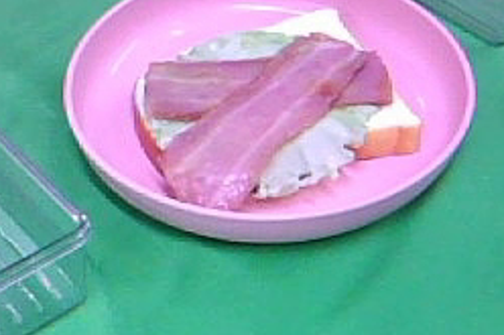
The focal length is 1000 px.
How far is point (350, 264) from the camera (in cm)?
47.6
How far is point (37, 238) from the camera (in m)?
0.48
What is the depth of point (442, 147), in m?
0.50
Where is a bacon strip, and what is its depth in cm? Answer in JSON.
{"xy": [214, 161], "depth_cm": 48.6}
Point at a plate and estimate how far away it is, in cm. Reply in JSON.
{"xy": [179, 13], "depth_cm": 57.8}
